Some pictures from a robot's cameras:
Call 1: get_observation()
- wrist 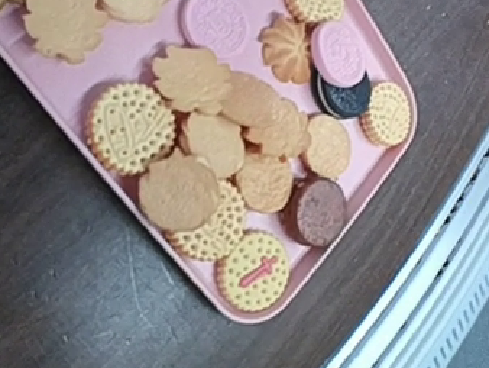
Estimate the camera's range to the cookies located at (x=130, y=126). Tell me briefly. I'd estimate 24.1 centimeters.
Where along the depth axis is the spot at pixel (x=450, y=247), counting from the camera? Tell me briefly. Approximately 40.9 centimeters.
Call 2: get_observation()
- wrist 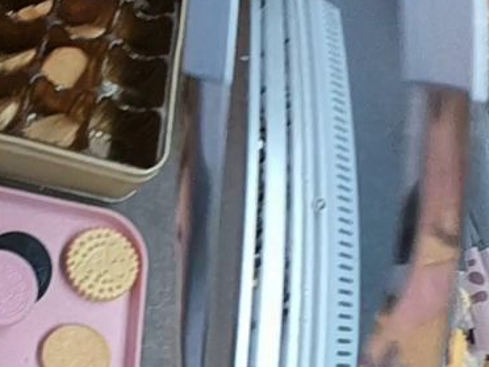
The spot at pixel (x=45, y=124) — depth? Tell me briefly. Around 24.9 centimeters.
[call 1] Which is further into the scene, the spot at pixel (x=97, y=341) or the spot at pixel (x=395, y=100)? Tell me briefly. That would be the spot at pixel (x=395, y=100).
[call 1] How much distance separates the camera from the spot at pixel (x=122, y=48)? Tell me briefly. It's 24.8 centimeters away.
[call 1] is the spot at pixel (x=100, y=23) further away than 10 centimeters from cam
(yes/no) yes
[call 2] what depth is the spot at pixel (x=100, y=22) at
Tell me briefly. Approximately 29.3 centimeters.
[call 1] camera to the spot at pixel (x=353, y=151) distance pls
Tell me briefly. Estimated at 33.8 centimeters.
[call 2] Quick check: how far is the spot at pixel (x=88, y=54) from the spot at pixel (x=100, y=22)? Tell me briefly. I'd say 3.3 centimeters.
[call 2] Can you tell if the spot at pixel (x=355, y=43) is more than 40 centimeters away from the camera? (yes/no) yes
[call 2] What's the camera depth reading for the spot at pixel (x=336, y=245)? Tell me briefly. Somewhere near 39.5 centimeters.
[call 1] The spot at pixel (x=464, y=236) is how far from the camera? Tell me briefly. 42.0 centimeters or so.
